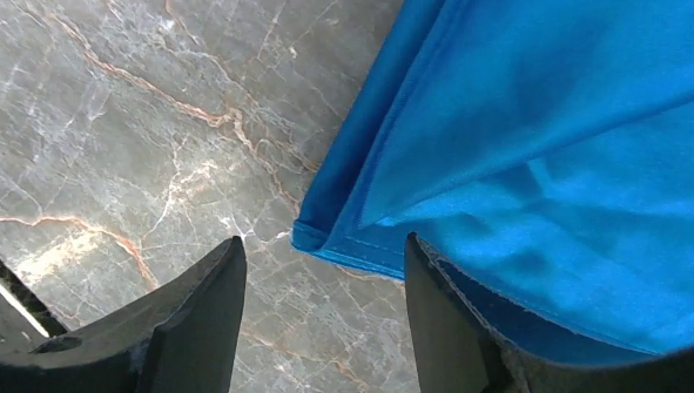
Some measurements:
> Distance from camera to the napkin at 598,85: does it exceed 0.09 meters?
Yes
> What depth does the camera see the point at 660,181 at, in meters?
About 0.176 meters
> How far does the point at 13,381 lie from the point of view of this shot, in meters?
About 0.043 meters
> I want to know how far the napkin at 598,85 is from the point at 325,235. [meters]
About 0.092 meters
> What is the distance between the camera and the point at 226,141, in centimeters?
About 17.0 centimeters
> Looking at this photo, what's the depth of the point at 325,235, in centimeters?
About 16.3 centimeters
